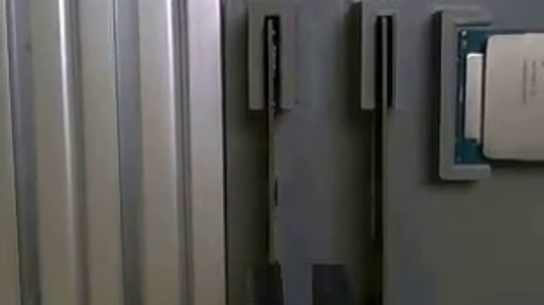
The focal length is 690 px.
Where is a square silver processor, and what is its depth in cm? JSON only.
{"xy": [543, 75], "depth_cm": 22.7}
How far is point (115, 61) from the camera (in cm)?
25.5
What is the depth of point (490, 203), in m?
0.245
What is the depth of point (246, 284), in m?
0.256
